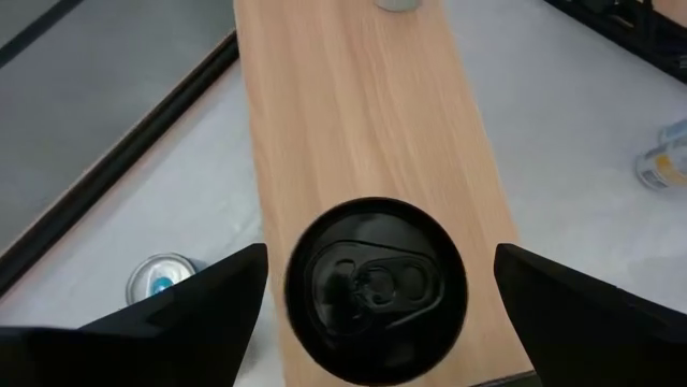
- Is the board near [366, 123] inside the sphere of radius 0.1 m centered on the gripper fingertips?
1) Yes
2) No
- 2
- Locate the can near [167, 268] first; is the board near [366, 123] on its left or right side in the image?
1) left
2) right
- 2
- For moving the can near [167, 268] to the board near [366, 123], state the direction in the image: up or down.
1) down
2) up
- 2
